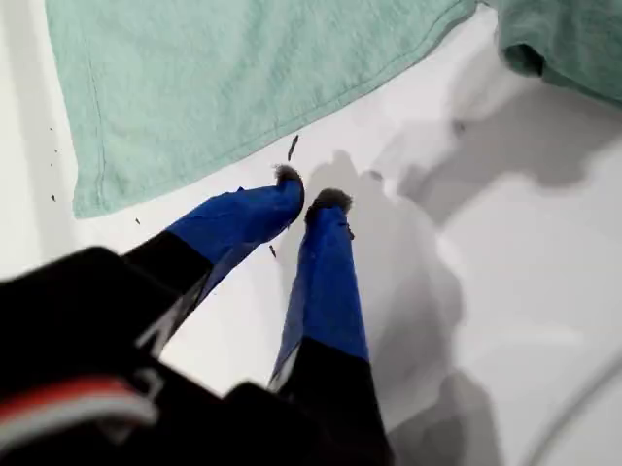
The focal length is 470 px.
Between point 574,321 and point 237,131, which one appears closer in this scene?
point 574,321

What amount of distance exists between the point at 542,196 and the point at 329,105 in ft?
0.31

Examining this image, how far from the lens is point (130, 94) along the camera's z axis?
0.26 metres

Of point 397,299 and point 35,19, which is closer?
point 397,299

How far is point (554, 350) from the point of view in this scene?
0.18 m

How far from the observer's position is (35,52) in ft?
0.96

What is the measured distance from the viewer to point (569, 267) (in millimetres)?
173

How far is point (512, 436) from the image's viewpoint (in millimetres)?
188

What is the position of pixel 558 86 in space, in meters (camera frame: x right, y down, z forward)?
(0.089, -0.052, 0.170)

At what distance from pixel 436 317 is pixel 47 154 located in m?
0.25

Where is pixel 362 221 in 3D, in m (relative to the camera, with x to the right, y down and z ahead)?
(0.024, -0.005, 0.211)

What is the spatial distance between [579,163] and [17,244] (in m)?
0.33

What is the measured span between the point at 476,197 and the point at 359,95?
66 millimetres

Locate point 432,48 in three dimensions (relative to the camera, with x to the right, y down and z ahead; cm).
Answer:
(4.9, -7.3, 18.9)

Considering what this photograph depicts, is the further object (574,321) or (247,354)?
(247,354)

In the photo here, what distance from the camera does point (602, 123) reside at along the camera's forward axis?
6.51 inches

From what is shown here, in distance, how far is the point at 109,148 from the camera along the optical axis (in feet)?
0.91

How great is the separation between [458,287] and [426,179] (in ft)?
0.15

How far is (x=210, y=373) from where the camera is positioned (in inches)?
10.27

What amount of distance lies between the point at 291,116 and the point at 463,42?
0.08 meters

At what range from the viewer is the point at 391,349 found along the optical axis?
21.1 cm
